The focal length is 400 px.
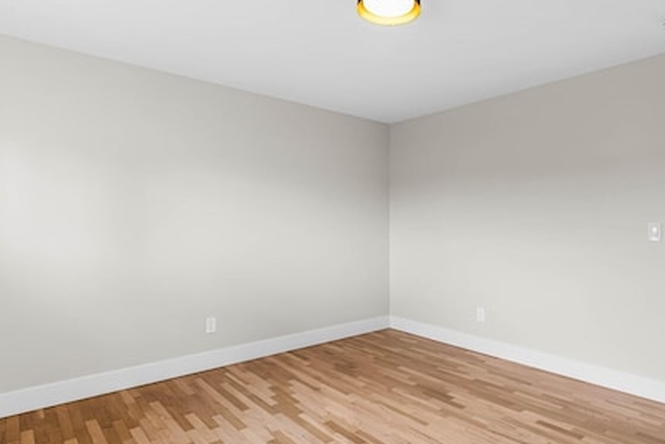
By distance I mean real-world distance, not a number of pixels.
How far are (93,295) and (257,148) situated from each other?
1809mm

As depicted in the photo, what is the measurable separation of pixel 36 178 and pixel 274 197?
1.79 meters

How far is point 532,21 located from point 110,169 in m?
3.20

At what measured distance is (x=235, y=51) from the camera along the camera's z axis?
314 cm

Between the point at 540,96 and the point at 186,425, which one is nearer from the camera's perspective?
the point at 186,425

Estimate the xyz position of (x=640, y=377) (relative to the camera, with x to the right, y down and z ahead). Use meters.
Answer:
(2.33, 1.17, 2.71)

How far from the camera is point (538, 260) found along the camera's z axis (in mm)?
3424

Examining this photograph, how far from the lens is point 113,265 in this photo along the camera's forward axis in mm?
3423

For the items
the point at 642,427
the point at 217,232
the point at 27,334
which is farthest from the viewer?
the point at 217,232

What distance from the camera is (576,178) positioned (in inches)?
124

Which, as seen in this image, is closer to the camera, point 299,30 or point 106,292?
point 299,30

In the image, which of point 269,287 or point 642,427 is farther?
point 269,287

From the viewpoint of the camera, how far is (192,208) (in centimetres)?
376

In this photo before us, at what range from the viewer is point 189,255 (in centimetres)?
374

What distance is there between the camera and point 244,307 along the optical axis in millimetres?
4001

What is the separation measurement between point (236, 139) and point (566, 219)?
308 centimetres

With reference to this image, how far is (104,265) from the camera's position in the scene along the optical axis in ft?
11.1

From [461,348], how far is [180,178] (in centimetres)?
314

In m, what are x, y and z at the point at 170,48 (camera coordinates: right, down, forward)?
(-1.13, -1.25, 3.15)

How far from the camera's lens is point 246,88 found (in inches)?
157

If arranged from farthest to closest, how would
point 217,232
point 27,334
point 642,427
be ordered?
1. point 217,232
2. point 27,334
3. point 642,427

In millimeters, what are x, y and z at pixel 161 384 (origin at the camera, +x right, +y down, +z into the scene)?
(-1333, 1310, 3494)

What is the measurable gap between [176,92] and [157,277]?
1.57 meters
